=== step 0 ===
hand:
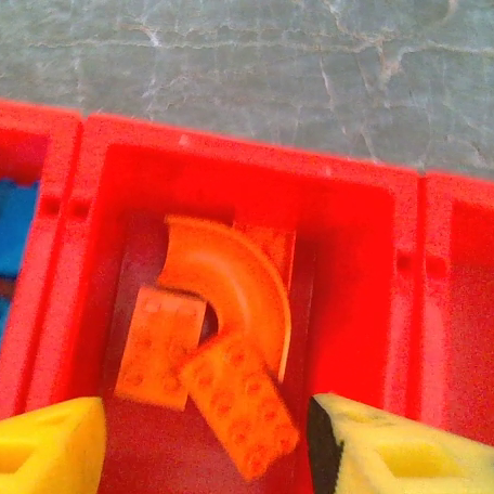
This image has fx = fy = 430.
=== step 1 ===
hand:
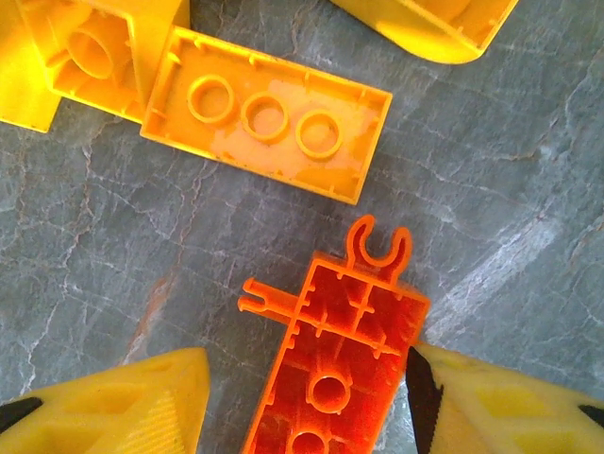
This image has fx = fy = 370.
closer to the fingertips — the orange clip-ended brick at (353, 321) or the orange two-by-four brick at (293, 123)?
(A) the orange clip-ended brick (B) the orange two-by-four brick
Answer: A
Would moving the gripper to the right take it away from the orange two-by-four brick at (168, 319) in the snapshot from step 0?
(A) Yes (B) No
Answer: A
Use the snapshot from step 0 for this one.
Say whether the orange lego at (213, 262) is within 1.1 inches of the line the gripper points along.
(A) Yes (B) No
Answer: A
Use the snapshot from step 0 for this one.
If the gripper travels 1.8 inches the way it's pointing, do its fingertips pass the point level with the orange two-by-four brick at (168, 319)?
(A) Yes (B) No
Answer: B
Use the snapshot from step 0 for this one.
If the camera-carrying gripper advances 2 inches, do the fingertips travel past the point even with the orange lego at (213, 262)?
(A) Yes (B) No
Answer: B
